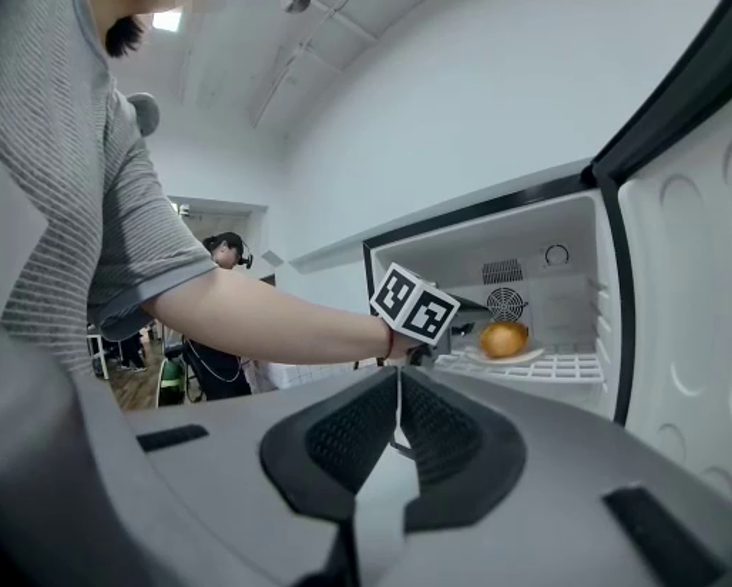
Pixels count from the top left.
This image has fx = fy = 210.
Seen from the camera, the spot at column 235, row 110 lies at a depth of 1923 millimetres.
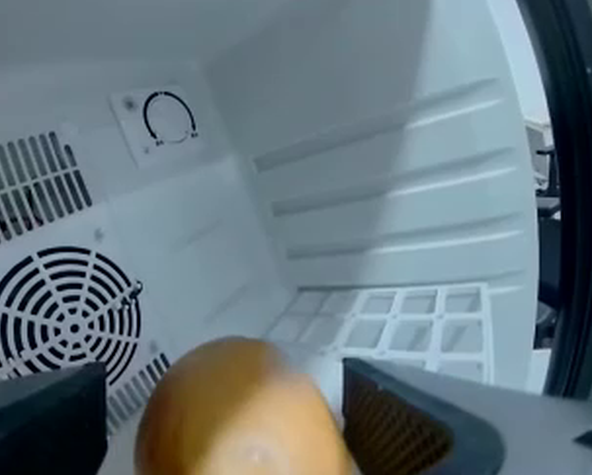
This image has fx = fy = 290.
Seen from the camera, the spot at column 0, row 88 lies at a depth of 92 millimetres.
